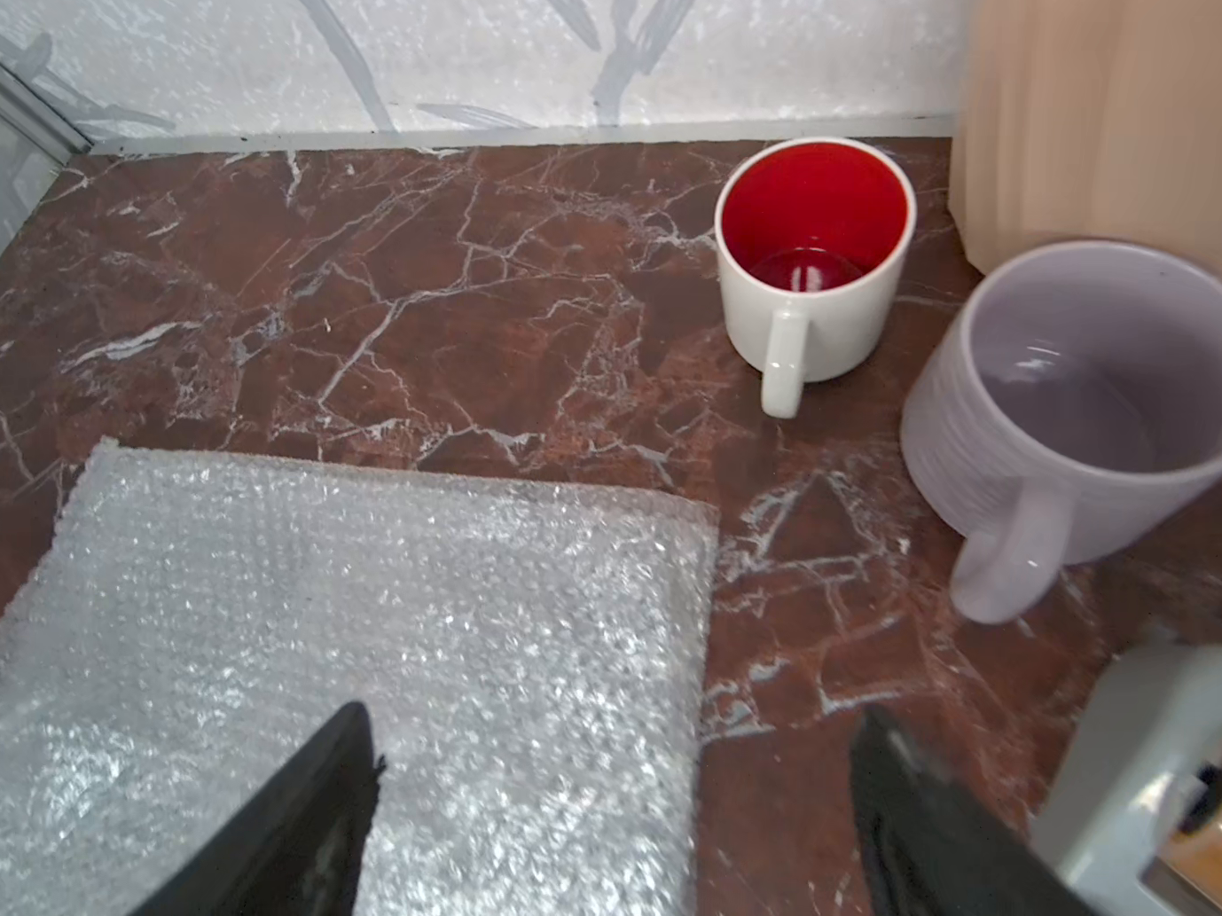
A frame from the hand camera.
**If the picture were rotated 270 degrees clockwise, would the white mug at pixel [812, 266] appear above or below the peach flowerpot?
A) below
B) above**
A)

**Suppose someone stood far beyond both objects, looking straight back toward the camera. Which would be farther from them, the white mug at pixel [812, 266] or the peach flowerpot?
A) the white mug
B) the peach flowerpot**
B)

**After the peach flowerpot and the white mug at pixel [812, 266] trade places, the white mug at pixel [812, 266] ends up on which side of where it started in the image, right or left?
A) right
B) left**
A)

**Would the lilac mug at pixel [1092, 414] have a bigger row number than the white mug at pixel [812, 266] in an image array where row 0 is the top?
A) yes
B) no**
A)

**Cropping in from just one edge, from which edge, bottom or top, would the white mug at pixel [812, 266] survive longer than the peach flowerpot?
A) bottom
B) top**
B)

